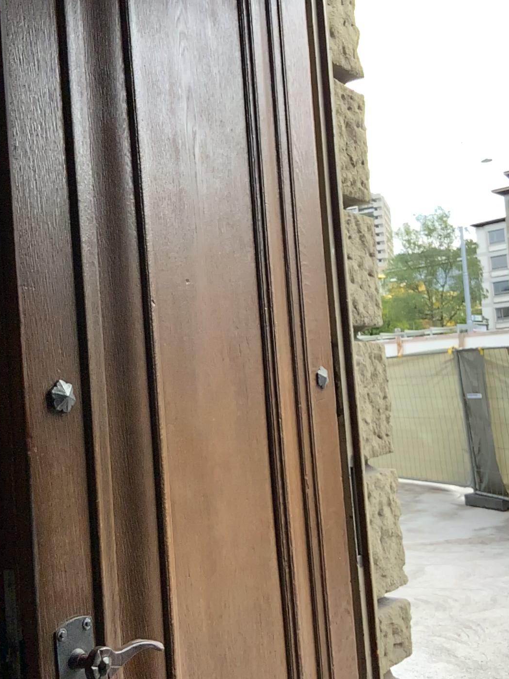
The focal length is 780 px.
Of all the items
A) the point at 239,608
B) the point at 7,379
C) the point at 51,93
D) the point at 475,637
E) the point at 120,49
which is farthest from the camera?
the point at 475,637

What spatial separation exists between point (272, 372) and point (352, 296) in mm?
1151

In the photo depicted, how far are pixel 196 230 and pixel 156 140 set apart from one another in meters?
0.22

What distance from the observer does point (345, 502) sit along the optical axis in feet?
7.35

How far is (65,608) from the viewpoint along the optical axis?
1368mm

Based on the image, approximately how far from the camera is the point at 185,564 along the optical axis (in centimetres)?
164

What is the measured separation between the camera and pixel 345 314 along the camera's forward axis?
264 centimetres

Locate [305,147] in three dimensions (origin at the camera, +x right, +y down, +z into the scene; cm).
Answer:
(15, -55, 225)

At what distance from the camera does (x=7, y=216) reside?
1366 millimetres

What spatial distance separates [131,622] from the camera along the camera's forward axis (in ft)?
4.89

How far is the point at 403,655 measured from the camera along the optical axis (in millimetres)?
4090

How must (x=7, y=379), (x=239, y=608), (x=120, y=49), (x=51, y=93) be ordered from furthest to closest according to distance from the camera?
(x=239, y=608) > (x=120, y=49) > (x=51, y=93) > (x=7, y=379)

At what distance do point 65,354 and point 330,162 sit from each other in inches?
51.2

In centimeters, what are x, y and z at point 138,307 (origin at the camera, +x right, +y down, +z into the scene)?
(-24, -7, 158)

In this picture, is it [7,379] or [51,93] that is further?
[51,93]

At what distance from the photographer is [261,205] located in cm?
203

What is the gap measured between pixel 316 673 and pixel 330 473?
0.52m

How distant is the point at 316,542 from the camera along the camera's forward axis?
208cm

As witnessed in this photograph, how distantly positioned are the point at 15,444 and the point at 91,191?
1.70 feet

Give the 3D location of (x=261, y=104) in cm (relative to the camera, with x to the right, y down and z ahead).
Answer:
(2, -63, 208)

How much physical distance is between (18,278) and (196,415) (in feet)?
1.79

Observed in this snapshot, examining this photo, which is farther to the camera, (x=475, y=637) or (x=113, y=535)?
(x=475, y=637)
